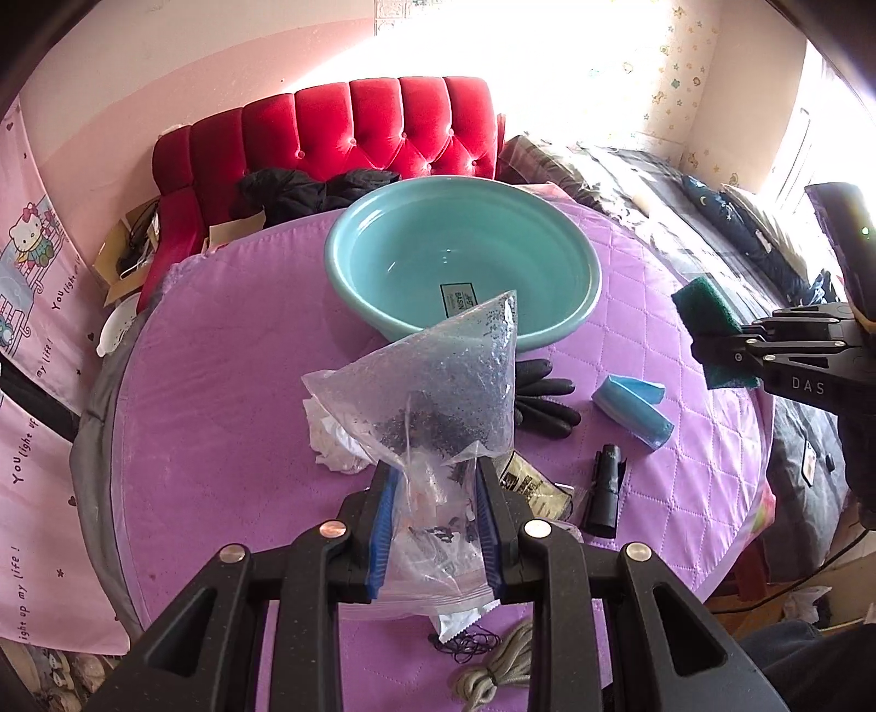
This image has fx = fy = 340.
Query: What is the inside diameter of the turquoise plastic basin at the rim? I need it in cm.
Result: 25.3 cm.
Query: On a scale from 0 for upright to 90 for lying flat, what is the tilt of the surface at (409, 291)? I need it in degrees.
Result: 80°.
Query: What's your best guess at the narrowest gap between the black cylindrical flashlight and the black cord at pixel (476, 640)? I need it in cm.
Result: 11.4 cm.
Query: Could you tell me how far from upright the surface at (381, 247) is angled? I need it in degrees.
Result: 27°.
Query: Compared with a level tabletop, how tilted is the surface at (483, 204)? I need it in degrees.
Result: 67°.
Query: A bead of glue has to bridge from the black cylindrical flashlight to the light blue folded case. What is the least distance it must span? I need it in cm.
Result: 3.4 cm.
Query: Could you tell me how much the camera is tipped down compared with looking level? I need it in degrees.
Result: 55°.
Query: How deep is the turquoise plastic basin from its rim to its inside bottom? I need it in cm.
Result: 9.5 cm.
